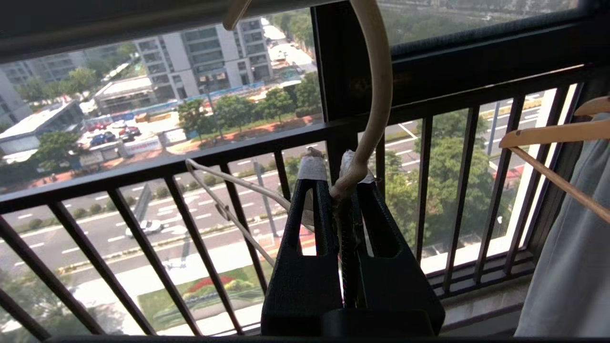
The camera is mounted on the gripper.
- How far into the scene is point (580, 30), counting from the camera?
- Around 77.3 cm
